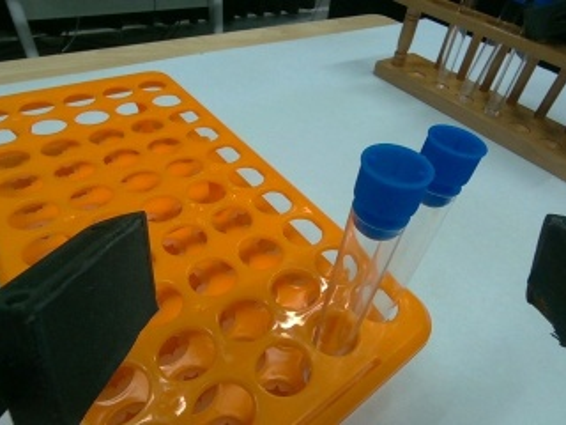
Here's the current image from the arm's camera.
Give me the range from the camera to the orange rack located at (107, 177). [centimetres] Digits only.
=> 18.6
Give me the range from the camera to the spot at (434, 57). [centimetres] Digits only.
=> 48.8
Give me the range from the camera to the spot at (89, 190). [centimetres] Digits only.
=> 18.1
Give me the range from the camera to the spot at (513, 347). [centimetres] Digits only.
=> 19.1
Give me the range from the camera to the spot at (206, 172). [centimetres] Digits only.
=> 19.5
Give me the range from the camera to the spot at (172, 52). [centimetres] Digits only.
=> 46.1
